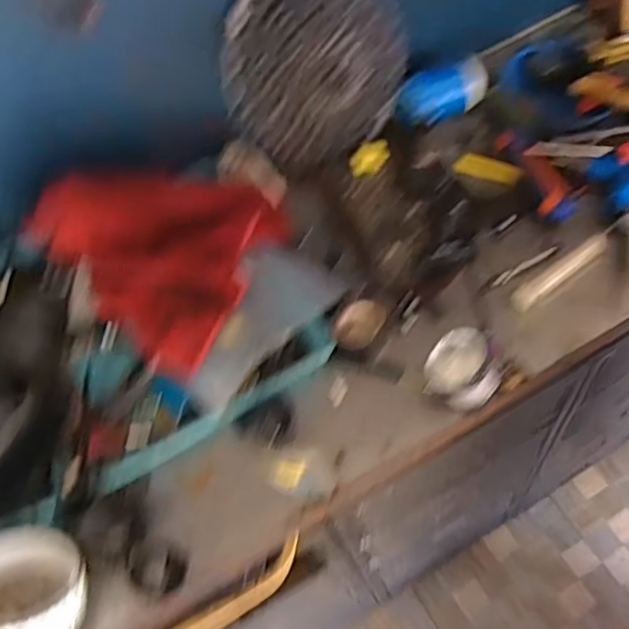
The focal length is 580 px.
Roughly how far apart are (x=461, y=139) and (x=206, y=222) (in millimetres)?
320

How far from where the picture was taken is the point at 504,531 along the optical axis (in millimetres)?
1262

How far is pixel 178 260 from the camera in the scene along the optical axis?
55.2cm

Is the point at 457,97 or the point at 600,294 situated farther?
the point at 457,97

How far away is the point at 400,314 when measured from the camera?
23.41 inches

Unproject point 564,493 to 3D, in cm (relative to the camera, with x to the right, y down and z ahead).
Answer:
(61.6, 43.8, 129.8)

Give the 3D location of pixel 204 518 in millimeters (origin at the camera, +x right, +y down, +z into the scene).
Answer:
(-94, 183, 516)

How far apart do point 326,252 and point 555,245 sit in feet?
0.83

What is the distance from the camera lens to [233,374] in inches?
21.83

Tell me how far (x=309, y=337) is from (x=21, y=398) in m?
0.27

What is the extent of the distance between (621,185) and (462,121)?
20.1cm

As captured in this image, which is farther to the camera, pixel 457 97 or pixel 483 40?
pixel 483 40

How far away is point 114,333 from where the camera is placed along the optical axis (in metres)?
0.61

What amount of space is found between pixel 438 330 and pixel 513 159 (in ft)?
0.78

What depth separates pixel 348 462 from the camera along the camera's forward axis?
0.52 m

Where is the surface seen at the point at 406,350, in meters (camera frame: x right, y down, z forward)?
(0.095, 0.039, 0.576)

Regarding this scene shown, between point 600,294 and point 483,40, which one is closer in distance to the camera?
point 600,294

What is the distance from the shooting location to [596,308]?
1.875 feet

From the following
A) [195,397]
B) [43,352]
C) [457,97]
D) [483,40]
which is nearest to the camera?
[195,397]

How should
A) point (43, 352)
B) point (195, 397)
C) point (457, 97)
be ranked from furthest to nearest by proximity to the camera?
point (457, 97) → point (43, 352) → point (195, 397)

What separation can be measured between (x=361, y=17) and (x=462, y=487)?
58.3 centimetres

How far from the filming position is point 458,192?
67.7 cm

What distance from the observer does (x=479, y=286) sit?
2.011 feet
